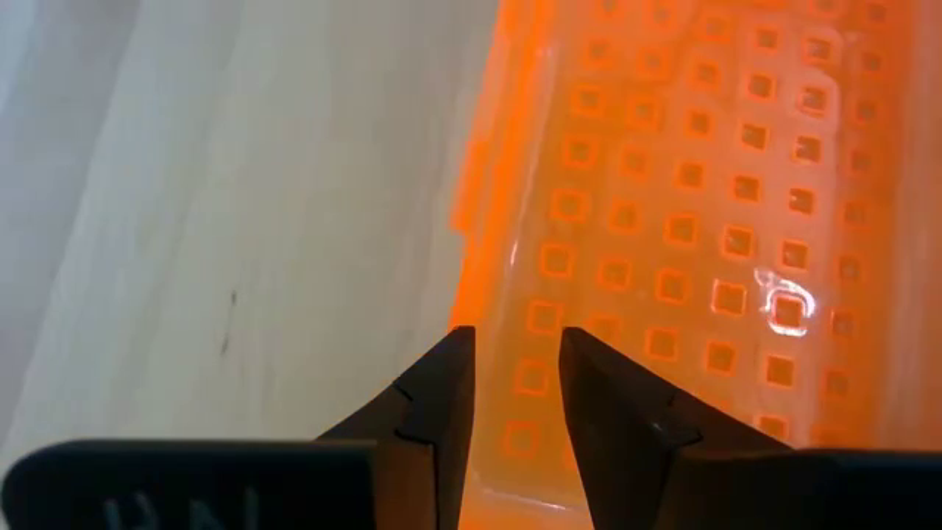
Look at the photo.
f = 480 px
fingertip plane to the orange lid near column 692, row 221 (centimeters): 5
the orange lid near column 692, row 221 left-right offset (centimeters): right: 6
